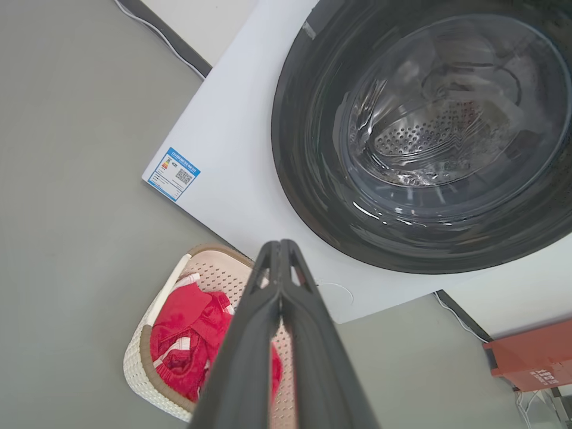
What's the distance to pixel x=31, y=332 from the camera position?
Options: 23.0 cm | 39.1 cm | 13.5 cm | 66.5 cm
39.1 cm
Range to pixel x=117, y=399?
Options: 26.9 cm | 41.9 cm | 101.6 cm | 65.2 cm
41.9 cm
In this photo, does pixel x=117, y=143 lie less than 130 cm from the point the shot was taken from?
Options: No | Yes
Yes
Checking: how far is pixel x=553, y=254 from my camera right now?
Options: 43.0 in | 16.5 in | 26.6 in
43.0 in
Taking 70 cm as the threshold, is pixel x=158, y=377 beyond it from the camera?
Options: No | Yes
No
